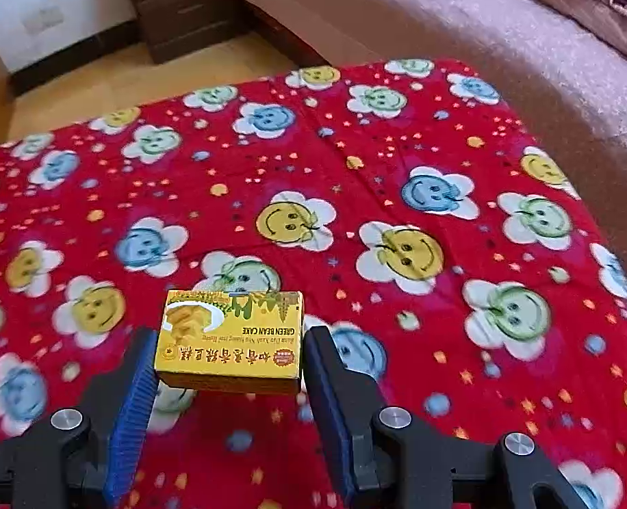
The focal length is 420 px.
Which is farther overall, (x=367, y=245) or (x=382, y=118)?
(x=382, y=118)

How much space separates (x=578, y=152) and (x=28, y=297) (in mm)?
621

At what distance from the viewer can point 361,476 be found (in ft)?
0.218

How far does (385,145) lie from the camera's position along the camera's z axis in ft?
0.752

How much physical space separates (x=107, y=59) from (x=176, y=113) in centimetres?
171.7

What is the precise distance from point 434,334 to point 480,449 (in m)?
0.088

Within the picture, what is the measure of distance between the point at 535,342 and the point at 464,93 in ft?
0.576

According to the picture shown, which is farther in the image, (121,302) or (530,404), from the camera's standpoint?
(121,302)

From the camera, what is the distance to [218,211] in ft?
0.687

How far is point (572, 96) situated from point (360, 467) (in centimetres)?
58.7

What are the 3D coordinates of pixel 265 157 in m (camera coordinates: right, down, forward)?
(-0.026, -0.054, 0.231)

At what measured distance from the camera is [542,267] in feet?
0.562

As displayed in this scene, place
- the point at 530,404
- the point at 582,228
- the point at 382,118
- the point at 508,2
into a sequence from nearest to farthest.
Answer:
1. the point at 530,404
2. the point at 582,228
3. the point at 382,118
4. the point at 508,2

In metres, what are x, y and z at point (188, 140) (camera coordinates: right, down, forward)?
(-0.076, -0.071, 0.248)

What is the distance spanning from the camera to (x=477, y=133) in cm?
22.9

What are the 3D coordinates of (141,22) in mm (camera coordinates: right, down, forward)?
(-616, -876, 1319)

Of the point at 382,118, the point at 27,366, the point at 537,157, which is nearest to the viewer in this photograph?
the point at 27,366

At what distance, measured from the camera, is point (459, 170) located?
0.213 m

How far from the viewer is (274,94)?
268mm

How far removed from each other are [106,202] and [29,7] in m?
1.794

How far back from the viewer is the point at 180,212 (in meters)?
0.211

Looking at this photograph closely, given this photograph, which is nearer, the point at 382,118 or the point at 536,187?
the point at 536,187

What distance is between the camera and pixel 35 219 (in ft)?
0.710
